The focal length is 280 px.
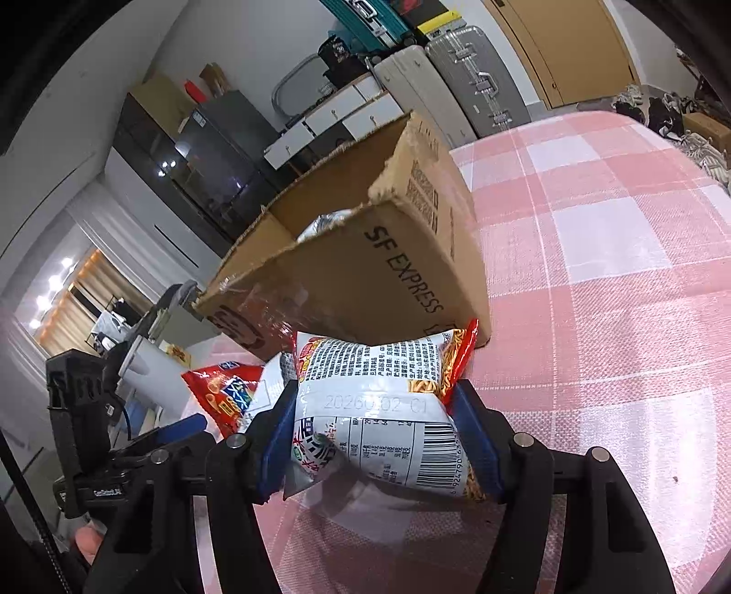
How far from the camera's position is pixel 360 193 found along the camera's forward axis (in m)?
0.251

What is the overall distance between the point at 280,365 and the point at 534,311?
14.0 centimetres

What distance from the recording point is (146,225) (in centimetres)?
242.2

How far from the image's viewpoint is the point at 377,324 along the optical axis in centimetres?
14.3

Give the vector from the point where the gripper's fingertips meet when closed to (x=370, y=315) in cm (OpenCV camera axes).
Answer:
(-0.5, -3.7, 0.9)

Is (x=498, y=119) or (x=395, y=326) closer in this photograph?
(x=395, y=326)

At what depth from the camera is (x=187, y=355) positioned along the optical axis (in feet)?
2.826

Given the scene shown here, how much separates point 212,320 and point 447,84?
1.638 meters

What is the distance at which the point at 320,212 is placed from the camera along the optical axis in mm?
279

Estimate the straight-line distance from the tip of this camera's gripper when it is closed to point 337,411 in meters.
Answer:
0.043

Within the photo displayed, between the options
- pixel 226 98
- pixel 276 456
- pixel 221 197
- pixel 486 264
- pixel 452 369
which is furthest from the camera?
pixel 221 197

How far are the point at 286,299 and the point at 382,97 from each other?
1661 mm

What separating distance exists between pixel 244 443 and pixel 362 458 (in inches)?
1.53

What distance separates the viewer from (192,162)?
1.741m

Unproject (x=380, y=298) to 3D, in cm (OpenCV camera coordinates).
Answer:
(0.1, -0.8, 12.6)

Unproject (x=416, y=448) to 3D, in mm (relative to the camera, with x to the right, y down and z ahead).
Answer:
(13, 43, 84)

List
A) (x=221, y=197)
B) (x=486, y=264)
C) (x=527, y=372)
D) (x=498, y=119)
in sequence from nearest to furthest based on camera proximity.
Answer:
(x=527, y=372) < (x=486, y=264) < (x=498, y=119) < (x=221, y=197)

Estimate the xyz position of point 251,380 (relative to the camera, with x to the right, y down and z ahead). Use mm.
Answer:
(-100, 52, 204)

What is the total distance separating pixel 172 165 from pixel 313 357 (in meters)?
2.912

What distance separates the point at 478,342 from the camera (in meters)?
0.144

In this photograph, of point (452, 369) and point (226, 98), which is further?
point (226, 98)

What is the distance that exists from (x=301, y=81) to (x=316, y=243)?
2.264m

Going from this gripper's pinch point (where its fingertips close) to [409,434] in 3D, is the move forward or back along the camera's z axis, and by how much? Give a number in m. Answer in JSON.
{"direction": "back", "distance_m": 0.044}

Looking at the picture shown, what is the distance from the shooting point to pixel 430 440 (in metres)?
0.085

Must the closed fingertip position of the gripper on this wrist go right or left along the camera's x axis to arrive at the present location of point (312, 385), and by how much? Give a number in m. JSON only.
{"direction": "left", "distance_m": 0.025}

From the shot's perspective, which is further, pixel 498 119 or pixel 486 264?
pixel 498 119

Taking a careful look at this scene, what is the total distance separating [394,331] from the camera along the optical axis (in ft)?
0.477
